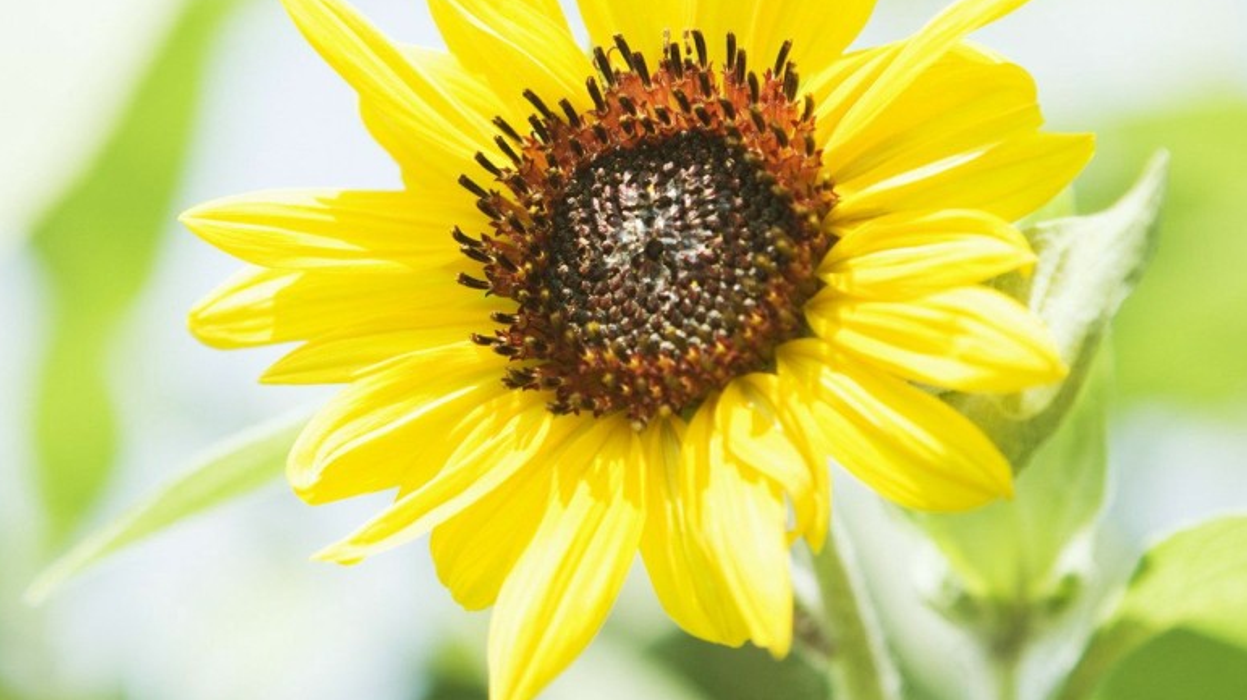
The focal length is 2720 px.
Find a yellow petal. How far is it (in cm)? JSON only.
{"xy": [330, 303], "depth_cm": 26.3}
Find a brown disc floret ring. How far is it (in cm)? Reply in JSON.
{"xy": [652, 230], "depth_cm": 27.3}
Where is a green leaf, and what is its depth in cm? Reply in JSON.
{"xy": [109, 262], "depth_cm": 40.5}
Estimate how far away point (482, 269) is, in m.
0.269
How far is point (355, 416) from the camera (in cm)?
25.4
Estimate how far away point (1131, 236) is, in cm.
23.8
